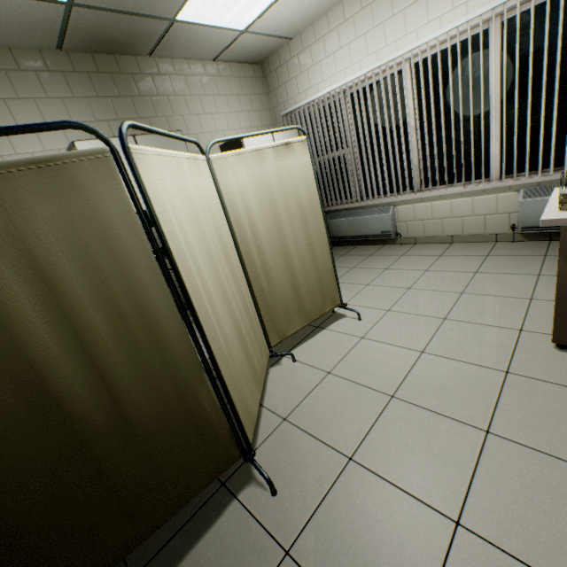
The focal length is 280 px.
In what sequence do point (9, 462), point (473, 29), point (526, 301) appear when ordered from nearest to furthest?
point (9, 462) < point (526, 301) < point (473, 29)

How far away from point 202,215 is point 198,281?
46cm

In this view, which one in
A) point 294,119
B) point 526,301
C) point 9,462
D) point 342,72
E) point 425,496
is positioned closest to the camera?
point 9,462

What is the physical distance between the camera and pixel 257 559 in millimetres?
1202

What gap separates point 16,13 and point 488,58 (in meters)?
4.60

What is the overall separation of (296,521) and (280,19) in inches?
200

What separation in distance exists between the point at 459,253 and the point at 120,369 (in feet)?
12.6

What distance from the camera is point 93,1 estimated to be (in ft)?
8.29

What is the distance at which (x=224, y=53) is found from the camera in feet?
13.6

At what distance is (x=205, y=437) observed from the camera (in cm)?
135

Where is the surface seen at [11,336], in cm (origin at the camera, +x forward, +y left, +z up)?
(89, 85, -17)

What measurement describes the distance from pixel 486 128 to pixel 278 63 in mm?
3307

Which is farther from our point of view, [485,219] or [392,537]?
[485,219]

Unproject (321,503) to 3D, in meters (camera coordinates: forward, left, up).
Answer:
(1.34, -0.18, -1.04)

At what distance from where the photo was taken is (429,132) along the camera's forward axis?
12.4 feet

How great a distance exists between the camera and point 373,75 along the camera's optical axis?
3.73m

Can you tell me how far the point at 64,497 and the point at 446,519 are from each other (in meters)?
1.48

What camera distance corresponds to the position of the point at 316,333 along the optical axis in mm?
2719

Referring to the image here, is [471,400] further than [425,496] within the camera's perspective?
Yes

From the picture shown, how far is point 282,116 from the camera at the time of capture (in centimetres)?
502

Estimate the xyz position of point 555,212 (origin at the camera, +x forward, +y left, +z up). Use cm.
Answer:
(159, -152, 40)

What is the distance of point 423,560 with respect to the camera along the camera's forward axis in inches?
42.0

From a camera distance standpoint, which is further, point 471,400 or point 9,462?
point 471,400
